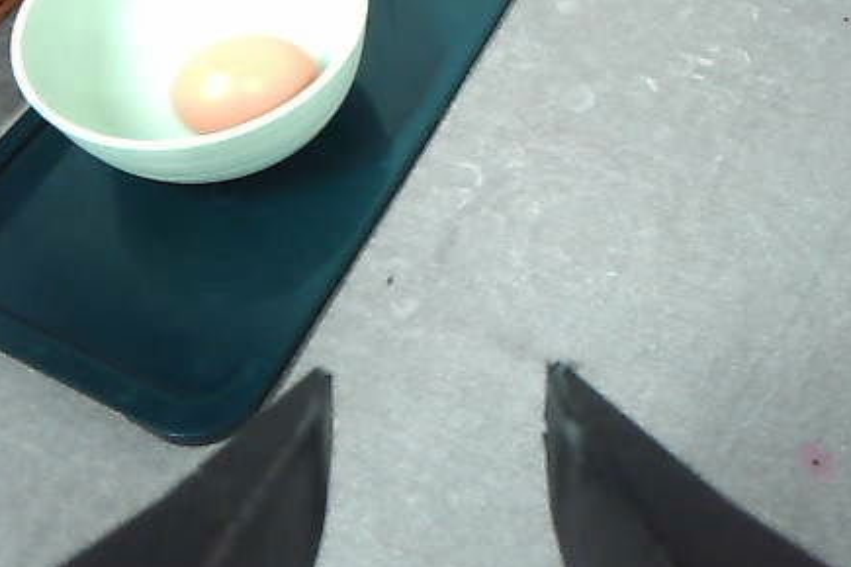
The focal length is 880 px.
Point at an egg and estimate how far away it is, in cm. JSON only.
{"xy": [237, 79], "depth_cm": 34.8}
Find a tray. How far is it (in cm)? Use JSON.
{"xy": [165, 298], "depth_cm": 33.4}
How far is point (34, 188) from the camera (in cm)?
36.7
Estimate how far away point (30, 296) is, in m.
0.34
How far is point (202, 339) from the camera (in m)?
0.32
